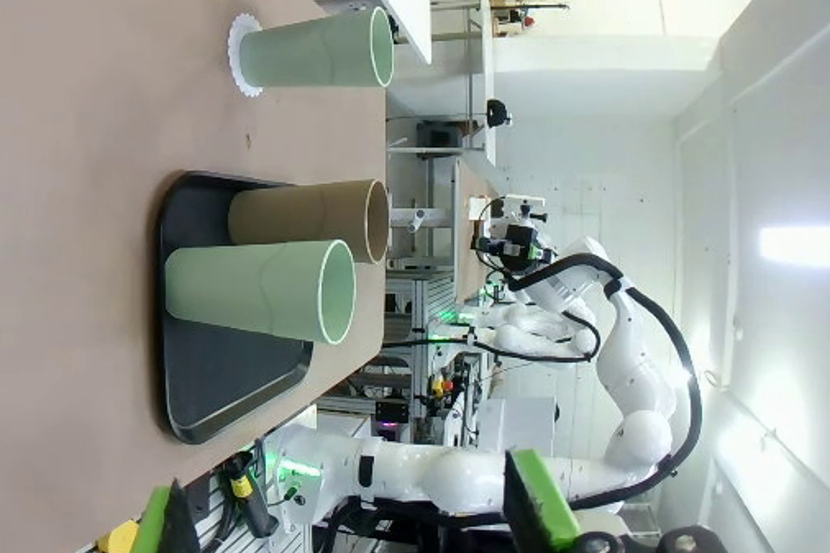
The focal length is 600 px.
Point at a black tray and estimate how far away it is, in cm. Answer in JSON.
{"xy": [218, 373], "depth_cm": 60.6}
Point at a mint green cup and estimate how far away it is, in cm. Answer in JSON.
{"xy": [291, 291], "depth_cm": 43.8}
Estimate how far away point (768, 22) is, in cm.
286.5
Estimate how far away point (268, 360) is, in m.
0.719
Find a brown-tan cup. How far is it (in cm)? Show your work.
Position in the image: (335, 210)
Opposite edges: (228, 221), (387, 221)
Size in pixels = 387 − 228 = 159 px
True size ≈ 16.4 cm
Depth = focal length × true size / size in pixels = 600 × 16.4 / 159 = 61.9 cm
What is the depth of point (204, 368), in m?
0.578
